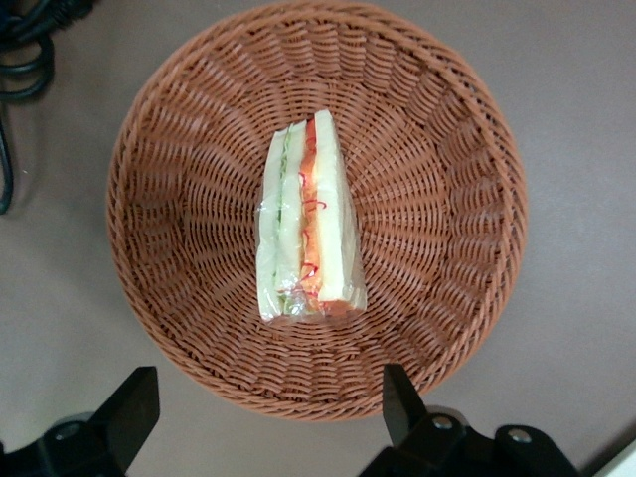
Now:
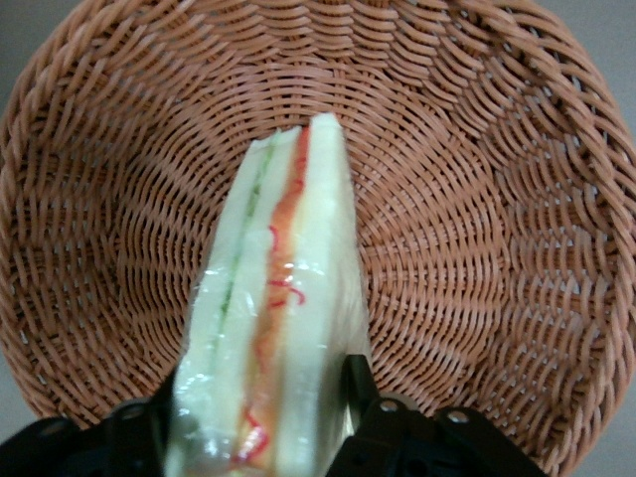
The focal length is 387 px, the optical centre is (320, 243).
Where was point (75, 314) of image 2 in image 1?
[158, 252]
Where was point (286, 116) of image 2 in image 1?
[299, 115]
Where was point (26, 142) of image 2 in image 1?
[138, 134]
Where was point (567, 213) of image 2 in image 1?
[477, 167]
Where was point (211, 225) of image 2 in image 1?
[249, 188]
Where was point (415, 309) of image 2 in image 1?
[387, 240]
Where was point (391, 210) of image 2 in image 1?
[368, 173]
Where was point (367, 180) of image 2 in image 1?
[352, 154]
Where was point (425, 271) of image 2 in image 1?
[393, 214]
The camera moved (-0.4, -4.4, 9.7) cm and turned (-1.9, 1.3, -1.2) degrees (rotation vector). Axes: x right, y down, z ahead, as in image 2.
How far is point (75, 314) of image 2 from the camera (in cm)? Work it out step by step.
Same point in image 1: (158, 252)
Lens distortion: small
Corrected for the turn = (158, 252) rotated by (1.9, -1.3, 1.2) degrees = (148, 236)
Disparity in y = 236 - 314 = -78 px
Pixels from centre = 236 - 243 = -7 px
Depth = (focal length * move down - pixels from centre * move ahead) / disparity = (387 * (-4.4) - (-7) * 9.7) / (-78) = (-1702.8 - (-67.9)) / (-78) = -1634.9 / (-78) = 21.0 cm
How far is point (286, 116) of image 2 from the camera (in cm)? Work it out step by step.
Same point in image 1: (299, 115)
Lens distortion: small
Corrected for the turn = (299, 115) rotated by (1.9, -1.3, 1.2) degrees = (293, 100)
Disparity in y = 100 - 116 = -16 px
Pixels from centre = 100 - 243 = -143 px
Depth = (focal length * move down - pixels from centre * move ahead) / disparity = (387 * (-4.4) - (-143) * 9.7) / (-16) = (-1702.8 - (-1387.1)) / (-16) = -315.7 / (-16) = 19.7 cm
